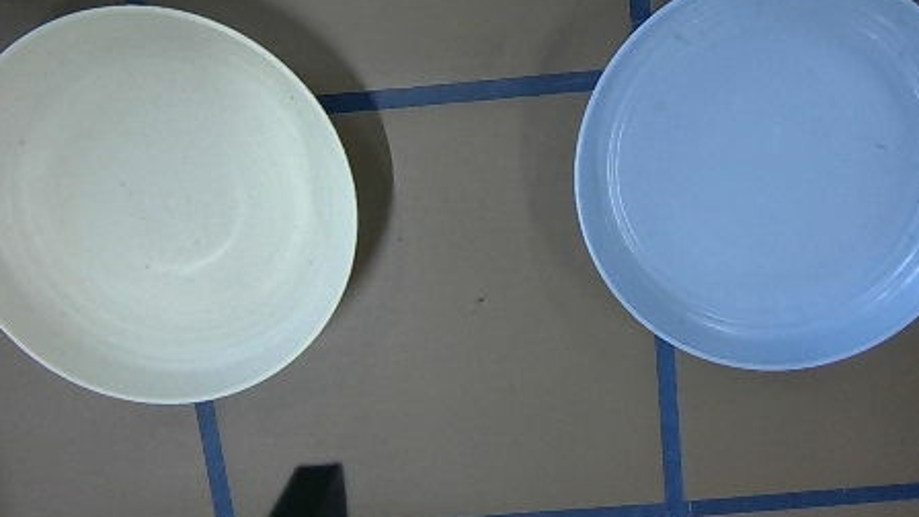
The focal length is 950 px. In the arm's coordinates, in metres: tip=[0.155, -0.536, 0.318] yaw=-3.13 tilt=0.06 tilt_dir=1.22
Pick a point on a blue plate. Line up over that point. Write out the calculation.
Blue plate: at (786, 156)
Going straight down, the gripper lands at: (599, 163)
Error right in the image ≈ 0.094 m
Error up in the image ≈ 0.000 m
Image right, in the arm's axes = (cos(yaw), sin(yaw)) = (cos(-3.13), sin(-3.13)) = (-1.000, -0.012)
Image up, in the arm's axes = (-sin(yaw), cos(yaw)) = (0.012, -1.000)
Move = error right · image right + error up · image up = 0.094 · (-1.000, -0.012) + 0.000 · (0.012, -1.000) = (-0.094, -0.001) m
Goal = tip + move = (0.155, -0.536) + (-0.094, -0.001) = (0.061, -0.537) m
Distance to move = √((-0.094)² + (-0.001)²) = 0.094 m
Already lined up (within 0.02 m)? 0.094 ≥ 0.02, so no
